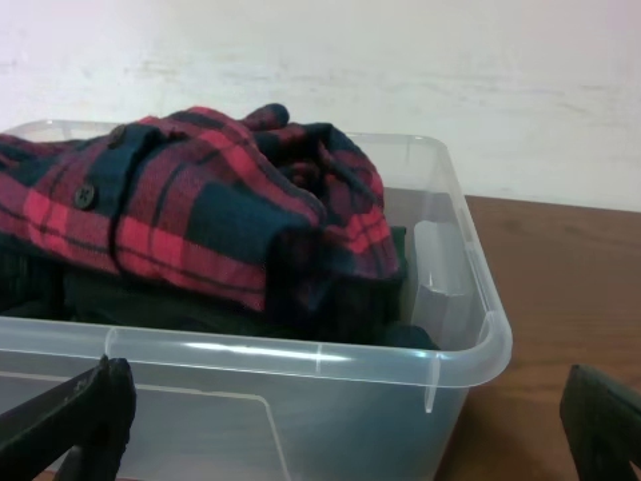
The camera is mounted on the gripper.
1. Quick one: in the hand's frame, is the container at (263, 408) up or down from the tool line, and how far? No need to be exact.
7 cm down
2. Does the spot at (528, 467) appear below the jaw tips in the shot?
yes
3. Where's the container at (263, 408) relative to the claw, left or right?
left
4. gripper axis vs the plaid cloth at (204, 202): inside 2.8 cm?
no
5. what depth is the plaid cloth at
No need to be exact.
roughly 16 cm
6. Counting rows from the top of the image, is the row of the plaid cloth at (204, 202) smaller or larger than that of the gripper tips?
smaller
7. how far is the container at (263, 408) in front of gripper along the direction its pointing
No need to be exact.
roughly 7 cm
